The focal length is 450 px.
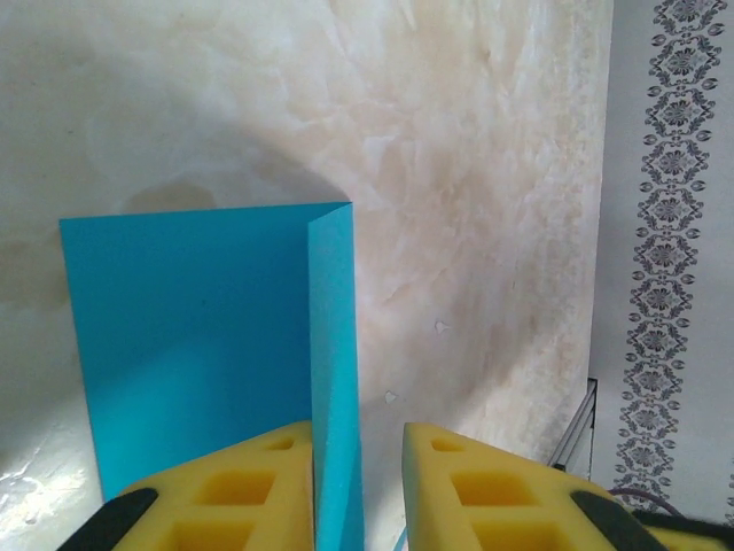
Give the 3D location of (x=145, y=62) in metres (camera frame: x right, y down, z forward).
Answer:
(-0.049, -0.050, 0.103)

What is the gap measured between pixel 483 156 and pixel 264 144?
165 millimetres

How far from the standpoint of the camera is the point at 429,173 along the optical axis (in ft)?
0.697

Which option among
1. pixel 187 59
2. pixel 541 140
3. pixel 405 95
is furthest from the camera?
pixel 541 140

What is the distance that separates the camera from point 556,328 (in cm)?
44.3

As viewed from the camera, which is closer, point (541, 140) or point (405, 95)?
point (405, 95)

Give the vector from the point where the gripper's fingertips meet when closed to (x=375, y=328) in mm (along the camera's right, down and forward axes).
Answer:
(6, -14, 95)

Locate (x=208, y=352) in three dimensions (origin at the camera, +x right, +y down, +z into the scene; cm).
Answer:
(-4.1, 2.0, 12.1)

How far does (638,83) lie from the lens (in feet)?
1.880

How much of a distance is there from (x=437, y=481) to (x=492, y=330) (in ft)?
0.803

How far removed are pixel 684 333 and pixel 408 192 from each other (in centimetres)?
57.9

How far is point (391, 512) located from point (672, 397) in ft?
1.901

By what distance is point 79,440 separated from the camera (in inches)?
3.91

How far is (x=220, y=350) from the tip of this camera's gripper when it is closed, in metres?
0.051

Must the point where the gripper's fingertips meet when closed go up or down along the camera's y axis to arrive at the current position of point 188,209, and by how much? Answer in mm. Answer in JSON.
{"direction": "up", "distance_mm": 52}

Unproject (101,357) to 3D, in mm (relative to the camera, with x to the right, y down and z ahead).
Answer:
(-58, 18, 101)

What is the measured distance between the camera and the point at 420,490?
71 millimetres

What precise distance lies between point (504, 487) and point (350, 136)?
128mm

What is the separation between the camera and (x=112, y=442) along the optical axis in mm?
104

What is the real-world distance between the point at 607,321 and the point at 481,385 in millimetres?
448

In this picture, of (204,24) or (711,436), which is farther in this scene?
(711,436)

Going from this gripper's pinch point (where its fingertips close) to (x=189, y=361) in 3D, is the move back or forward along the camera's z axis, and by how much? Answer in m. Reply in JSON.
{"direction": "forward", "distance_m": 0.024}

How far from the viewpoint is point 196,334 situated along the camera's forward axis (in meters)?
0.118

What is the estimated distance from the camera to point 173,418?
0.378ft

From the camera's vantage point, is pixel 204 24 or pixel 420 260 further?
pixel 420 260

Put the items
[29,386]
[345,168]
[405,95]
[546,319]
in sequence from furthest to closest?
[546,319] > [405,95] > [345,168] > [29,386]

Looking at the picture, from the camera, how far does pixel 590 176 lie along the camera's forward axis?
50.2 cm
